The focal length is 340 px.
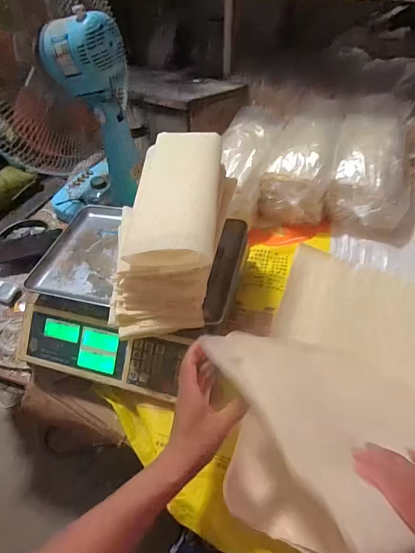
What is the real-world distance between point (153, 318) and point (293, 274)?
0.320 metres

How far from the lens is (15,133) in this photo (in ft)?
2.130

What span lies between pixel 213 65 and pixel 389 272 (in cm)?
87.0

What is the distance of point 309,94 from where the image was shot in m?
0.906

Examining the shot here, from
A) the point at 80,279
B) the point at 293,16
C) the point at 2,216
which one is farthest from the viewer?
the point at 2,216

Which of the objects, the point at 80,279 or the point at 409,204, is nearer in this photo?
the point at 80,279

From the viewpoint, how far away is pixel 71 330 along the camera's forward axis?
52.8 centimetres

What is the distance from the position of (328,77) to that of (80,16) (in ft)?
2.146

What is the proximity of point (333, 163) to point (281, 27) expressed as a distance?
63.8cm

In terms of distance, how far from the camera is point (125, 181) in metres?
0.737

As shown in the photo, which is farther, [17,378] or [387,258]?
[387,258]

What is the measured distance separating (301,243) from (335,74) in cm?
54.3

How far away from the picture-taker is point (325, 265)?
0.678m

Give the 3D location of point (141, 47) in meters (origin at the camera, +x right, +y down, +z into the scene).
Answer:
(-0.271, -0.921, 1.376)

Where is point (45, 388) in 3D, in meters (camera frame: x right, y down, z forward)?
(-0.283, 0.195, 0.562)

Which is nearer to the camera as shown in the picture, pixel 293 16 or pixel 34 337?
pixel 34 337

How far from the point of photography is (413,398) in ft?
1.729

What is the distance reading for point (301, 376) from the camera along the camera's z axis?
0.455 meters

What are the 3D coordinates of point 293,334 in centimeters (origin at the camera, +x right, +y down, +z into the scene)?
(14.1, 9.8, 58.3)

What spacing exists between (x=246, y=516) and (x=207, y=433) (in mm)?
138

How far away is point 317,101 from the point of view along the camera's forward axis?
88.2cm

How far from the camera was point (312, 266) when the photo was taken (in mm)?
673

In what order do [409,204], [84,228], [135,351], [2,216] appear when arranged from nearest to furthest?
[135,351] < [84,228] < [409,204] < [2,216]
